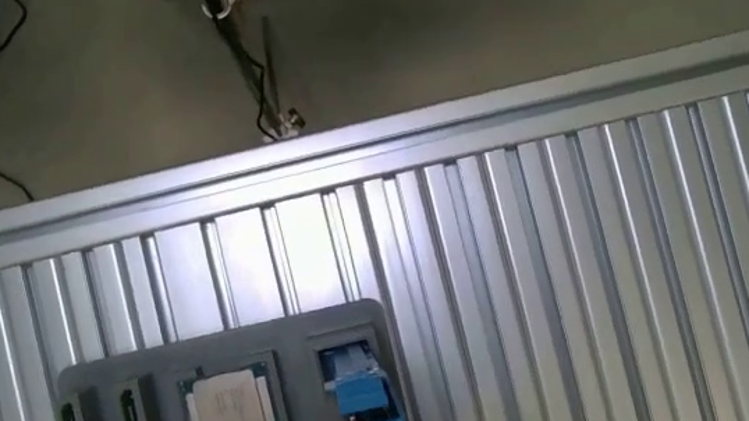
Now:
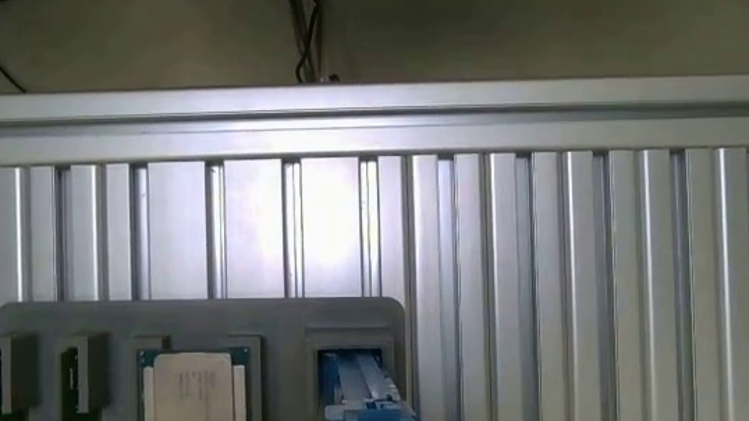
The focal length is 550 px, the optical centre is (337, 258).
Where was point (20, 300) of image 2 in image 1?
[75, 363]
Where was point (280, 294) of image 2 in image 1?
[281, 315]
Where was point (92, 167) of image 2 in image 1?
[110, 246]
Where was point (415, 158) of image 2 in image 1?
[365, 183]
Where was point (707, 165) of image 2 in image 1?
[597, 141]
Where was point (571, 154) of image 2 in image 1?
[488, 153]
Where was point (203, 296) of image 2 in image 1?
[220, 329]
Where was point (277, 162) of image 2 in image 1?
[256, 210]
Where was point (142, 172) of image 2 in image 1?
[151, 240]
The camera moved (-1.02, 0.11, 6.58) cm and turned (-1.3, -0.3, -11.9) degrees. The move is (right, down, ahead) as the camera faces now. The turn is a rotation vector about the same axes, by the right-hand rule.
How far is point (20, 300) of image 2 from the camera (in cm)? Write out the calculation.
Same point in image 1: (75, 363)
Lens distortion: small
Corrected for the turn = (75, 363) rotated by (1.3, 0.3, 11.9) degrees = (65, 294)
Parallax in x = 65 − 20 = 45 px
Pixels from centre = 65 − 337 = -272 px
Depth = (focal length × move right − pixels from centre × move ahead) ÷ parallax = (550 × (-1.02) − (-272) × 6.58) ÷ 45 = (-561 − (-1789.76)) ÷ 45 = 1228.76 ÷ 45 = 27.3 cm
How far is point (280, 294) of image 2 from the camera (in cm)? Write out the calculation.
Same point in image 1: (281, 315)
Lens distortion: small
Corrected for the turn = (281, 315) rotated by (1.3, 0.3, 11.9) degrees = (275, 290)
Parallax in x = 275 − 280 = -5 px, too small to triangulate
Estimated depth ≈ 27.9 cm
